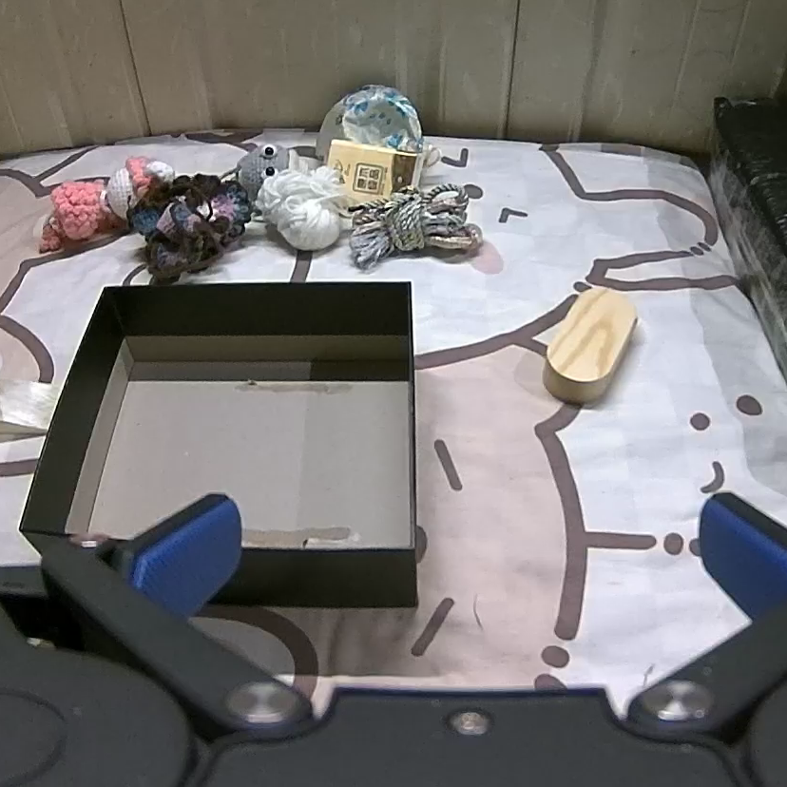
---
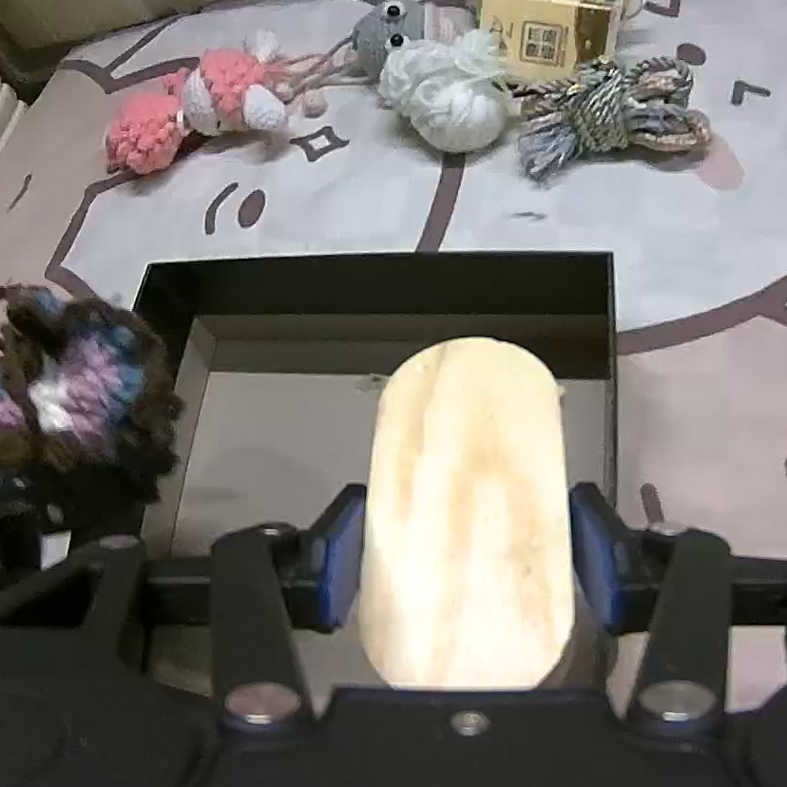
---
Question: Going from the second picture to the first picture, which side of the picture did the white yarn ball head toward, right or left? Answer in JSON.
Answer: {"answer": "left"}

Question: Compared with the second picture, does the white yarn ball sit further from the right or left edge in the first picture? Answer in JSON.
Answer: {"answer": "right"}

